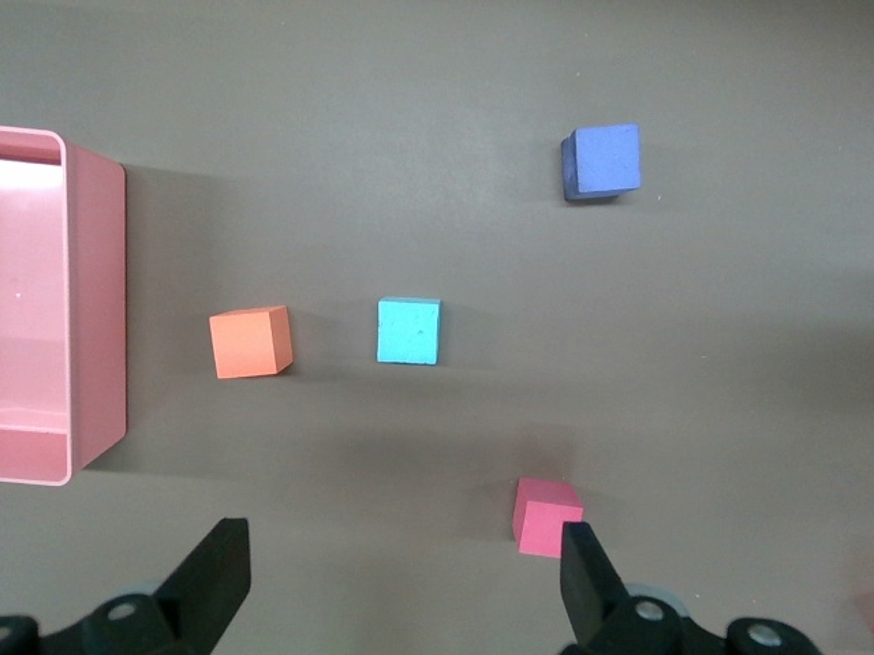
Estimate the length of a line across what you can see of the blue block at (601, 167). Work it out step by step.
Physical size: about 6.3 cm
Opposite edges: (598, 127), (604, 197)
Size in pixels = sqrt((604 - 598)^2 + (197 - 127)^2) = 70 px
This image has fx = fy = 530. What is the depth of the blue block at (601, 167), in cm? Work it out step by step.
Distance = focal length * physical size / size in pixels = 530 * 6.3 / 70 = 47.7 cm
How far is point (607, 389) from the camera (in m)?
0.583
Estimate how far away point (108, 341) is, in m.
0.537
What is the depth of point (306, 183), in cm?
55.2
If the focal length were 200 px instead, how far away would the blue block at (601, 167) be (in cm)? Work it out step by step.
Distance = focal length * physical size / size in pixels = 200 * 6.3 / 70 = 18.0 cm
